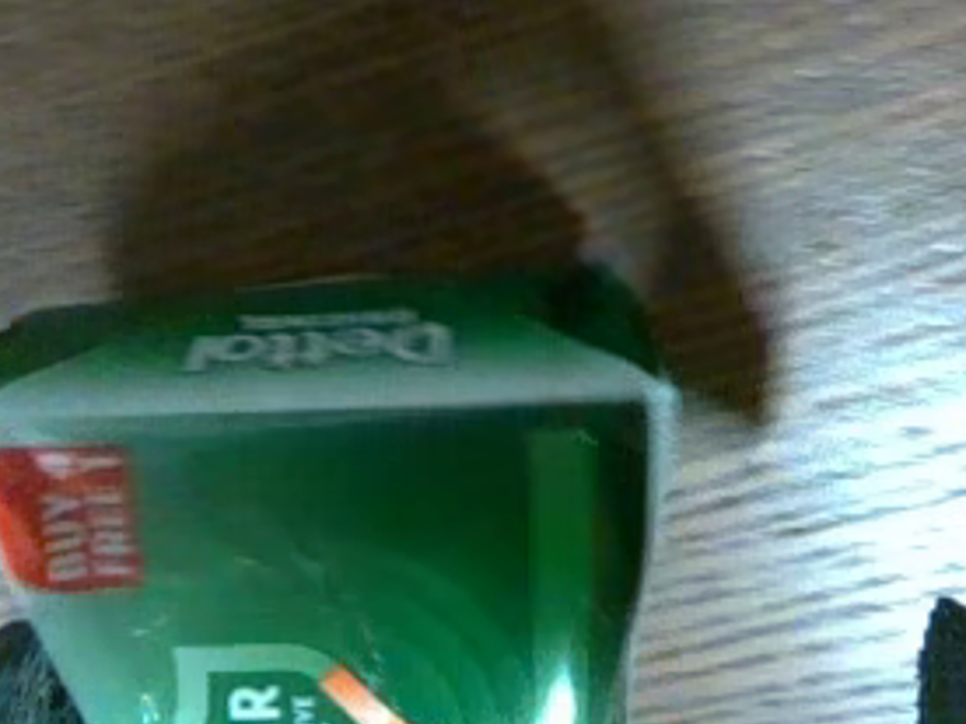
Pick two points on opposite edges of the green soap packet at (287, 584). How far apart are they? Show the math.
Physical span ≈ 4.7 cm
Edge pixels: (12, 584), (638, 584)
Span in pixels = 638 - 12 = 626 px
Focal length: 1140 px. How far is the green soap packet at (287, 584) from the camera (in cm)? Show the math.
Depth = focal length · physical span / span in pixels = 1140 · 4.7 / 626 = 8.6 cm
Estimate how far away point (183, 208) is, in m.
0.106
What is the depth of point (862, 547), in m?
0.120
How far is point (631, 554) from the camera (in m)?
0.085
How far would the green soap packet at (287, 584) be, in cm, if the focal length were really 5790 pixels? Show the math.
Depth = focal length · physical span / span in pixels = 5790 · 4.7 / 626 = 43.5 cm
